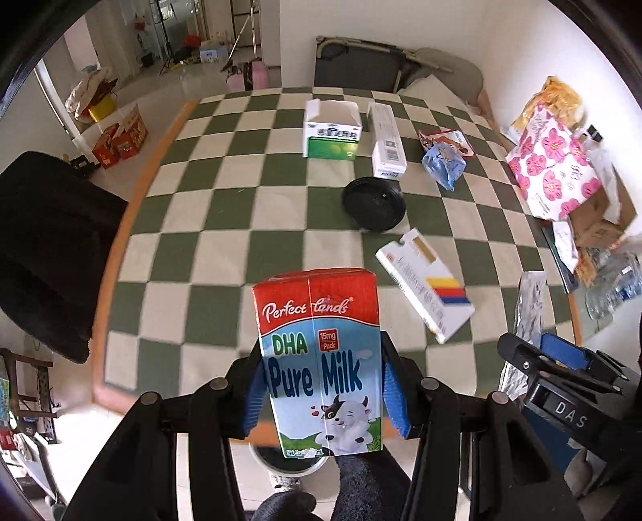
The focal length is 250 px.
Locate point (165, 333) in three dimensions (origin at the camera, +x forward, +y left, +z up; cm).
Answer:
(26.7, 20.6, -7.8)

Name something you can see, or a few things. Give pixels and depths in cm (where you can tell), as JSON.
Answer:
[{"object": "blue wrapper", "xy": [443, 162], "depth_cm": 37.7}, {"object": "long white box", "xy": [387, 138], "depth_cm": 38.1}, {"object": "checkered table", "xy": [241, 225], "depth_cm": 33.2}, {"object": "black chair", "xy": [48, 249]}, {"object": "pink flowered bag", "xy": [552, 168]}, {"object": "black round lid", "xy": [374, 204], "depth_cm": 35.3}]

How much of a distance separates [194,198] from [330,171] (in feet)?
0.754

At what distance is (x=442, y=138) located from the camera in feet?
1.424

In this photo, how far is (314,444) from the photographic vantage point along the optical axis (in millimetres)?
91

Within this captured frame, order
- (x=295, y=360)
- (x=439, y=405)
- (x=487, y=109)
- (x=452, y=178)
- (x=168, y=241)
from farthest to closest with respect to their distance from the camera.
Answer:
(x=487, y=109) → (x=452, y=178) → (x=168, y=241) → (x=295, y=360) → (x=439, y=405)

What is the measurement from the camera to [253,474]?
741mm

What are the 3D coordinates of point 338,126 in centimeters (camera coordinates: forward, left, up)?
(33.4, -2.5, 23.2)

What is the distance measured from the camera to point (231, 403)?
0.224 ft

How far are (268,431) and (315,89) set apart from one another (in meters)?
0.713

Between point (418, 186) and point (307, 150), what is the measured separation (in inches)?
7.86

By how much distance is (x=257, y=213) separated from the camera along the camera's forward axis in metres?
0.340

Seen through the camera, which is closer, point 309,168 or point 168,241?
point 168,241

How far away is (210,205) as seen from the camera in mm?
343

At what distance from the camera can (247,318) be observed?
284 mm

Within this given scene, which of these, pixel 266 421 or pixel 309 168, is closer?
pixel 266 421

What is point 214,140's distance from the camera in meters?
0.405

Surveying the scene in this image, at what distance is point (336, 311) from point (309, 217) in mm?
267
